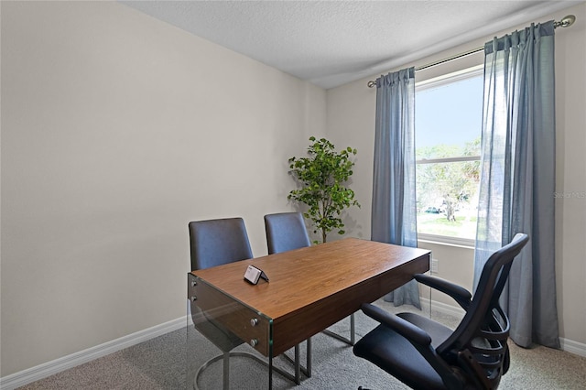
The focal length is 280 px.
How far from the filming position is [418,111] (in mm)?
3113

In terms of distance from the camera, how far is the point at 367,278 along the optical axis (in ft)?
4.64

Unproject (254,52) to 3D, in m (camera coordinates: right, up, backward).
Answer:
(-0.39, 1.44, -2.82)

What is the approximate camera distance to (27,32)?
1731 mm

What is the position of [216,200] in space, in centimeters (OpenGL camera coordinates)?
(-74, -5, -270)

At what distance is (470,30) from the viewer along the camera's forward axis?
2418 millimetres

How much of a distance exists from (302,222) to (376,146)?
1.41 meters

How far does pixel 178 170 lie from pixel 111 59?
937 millimetres

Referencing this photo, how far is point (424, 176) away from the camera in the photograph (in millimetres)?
3062

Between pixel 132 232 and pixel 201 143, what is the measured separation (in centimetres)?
97

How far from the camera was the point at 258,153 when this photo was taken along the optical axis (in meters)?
3.06

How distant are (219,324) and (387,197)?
231cm

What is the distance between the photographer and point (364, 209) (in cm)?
346

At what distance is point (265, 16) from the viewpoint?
7.26 feet

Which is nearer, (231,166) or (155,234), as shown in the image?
(155,234)

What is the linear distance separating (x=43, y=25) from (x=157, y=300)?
2.10 m

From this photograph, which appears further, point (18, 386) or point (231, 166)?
point (231, 166)

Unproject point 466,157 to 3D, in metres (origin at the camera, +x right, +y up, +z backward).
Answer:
(1.68, 0.36, -2.70)

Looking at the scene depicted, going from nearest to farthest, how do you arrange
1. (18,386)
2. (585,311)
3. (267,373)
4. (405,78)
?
1. (267,373)
2. (18,386)
3. (585,311)
4. (405,78)

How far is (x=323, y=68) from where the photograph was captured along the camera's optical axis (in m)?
3.18

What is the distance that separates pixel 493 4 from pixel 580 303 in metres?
2.30

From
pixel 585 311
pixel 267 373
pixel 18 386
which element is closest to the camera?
pixel 267 373

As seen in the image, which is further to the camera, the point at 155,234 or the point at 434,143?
the point at 434,143
